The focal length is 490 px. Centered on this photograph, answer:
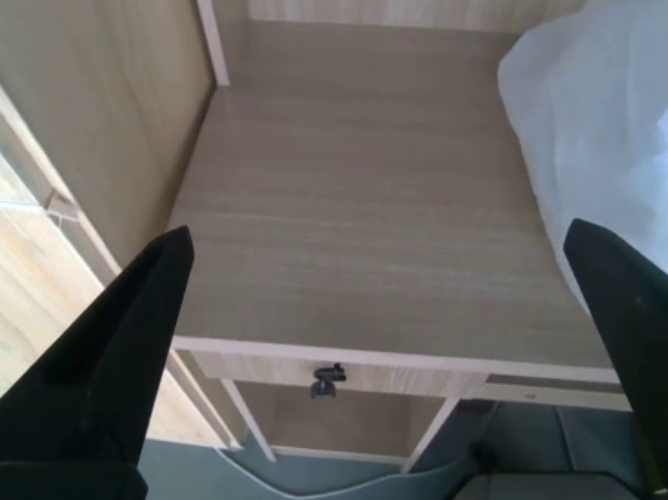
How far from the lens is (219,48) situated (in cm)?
55.2

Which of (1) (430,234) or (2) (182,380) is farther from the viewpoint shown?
(2) (182,380)

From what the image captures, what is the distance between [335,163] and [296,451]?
67.0 cm

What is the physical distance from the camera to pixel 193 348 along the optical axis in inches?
16.63

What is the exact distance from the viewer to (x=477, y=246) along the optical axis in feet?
1.53

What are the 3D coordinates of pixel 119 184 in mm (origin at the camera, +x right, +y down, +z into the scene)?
(-185, -56, 420)

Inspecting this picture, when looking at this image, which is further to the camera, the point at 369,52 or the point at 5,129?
the point at 369,52

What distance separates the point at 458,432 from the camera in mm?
1060

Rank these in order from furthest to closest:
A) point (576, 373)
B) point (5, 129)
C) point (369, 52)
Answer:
point (369, 52) → point (576, 373) → point (5, 129)

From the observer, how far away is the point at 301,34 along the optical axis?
661 mm

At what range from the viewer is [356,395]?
3.219 ft

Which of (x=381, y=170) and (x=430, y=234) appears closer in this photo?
(x=430, y=234)

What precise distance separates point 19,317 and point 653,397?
580 millimetres

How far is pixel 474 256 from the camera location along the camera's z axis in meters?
0.46

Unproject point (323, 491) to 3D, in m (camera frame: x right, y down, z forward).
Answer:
(-0.022, 0.503, 0.997)

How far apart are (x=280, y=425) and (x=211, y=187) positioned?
0.61 m

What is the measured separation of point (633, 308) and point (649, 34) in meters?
0.34

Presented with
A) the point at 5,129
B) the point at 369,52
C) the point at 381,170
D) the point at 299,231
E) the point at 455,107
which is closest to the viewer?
the point at 5,129

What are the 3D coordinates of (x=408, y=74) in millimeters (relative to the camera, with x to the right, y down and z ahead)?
(93, -220, 619)

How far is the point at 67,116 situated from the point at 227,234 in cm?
17.2

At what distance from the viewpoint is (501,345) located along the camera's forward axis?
406mm

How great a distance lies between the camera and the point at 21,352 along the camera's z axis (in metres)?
0.62

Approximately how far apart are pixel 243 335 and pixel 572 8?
1.944ft
